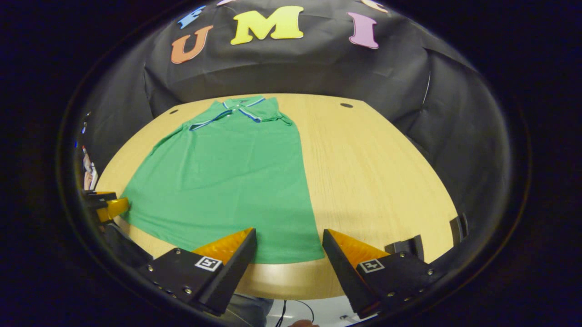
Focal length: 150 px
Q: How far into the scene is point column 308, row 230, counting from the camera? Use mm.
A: 160 mm
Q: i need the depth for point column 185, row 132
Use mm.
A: 331 mm
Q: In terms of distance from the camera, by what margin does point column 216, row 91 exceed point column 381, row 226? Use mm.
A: 444 mm
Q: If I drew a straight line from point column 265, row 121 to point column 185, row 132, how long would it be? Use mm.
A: 243 mm
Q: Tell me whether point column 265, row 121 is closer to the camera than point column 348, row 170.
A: no
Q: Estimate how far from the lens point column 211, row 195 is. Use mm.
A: 192 mm
